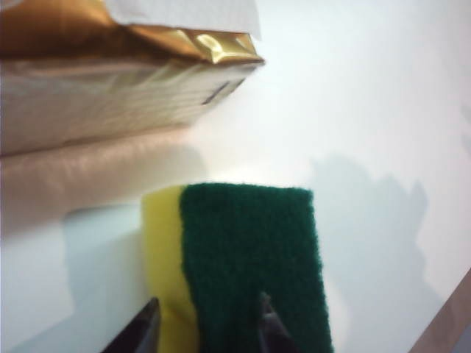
Query: Forward distance along the approach axis, fingertips to the sponge at (224, 243)?
Result: 0.009 metres.
Query: Check: the gold tissue pack lies to the left of the end effector?
Result: Yes.
Query: For the fingers to point straight at the sponge at (224, 243), how much horizontal and vertical travel is needed?
Result: Right by 0.004 metres / up by 0.018 metres.
Query: How much more must the gripper move forward for its fingers to be level with the gold tissue pack?
Result: 0.015 metres.
Query: how much up/down does the arm need to go, in the gripper frame, to face the gold tissue pack straight on
Result: Up by 0.062 metres.
